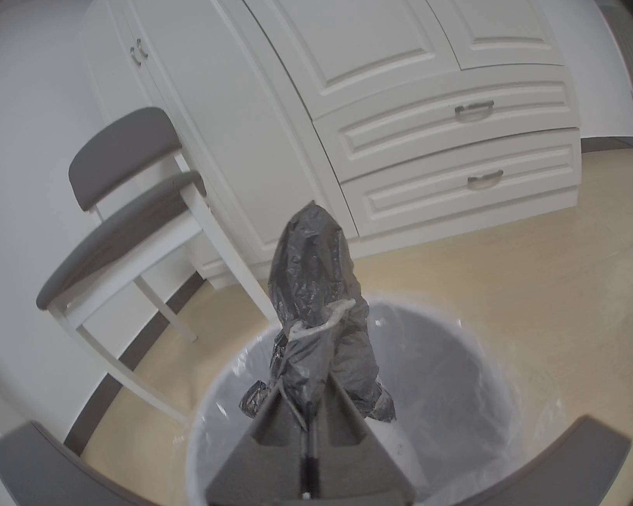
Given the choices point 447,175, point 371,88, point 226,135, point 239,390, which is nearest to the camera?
point 239,390

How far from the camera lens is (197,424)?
117 millimetres

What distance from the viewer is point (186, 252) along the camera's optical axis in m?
0.859

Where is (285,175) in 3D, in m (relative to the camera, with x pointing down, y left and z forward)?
(-0.228, 0.089, 0.569)

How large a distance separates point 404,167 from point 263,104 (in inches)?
16.05

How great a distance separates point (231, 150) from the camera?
55.1 cm

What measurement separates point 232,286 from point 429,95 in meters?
1.017

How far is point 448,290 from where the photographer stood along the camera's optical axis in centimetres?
41.8

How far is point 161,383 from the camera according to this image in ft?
1.638

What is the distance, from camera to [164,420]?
0.358 meters

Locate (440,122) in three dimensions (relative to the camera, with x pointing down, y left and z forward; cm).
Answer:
(-31.9, -30.2, 39.9)

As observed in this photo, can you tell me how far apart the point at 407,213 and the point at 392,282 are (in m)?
0.201

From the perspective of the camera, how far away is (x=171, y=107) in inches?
19.06

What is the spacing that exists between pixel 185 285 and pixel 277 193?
0.846 metres

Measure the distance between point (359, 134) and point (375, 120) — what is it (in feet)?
0.170

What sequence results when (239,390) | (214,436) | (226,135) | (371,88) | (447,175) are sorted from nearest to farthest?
(214,436) < (239,390) < (371,88) < (447,175) < (226,135)

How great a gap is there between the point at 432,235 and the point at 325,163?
384mm

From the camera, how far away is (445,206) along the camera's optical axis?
1.683 ft

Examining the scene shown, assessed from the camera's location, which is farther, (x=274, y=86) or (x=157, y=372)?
(x=157, y=372)

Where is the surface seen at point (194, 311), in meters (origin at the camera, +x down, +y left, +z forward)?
(0.286, 0.602, 0.861)

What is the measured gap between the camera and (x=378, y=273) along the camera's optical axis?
0.578 m

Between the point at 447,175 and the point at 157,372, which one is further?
the point at 157,372

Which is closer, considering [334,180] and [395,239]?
[334,180]
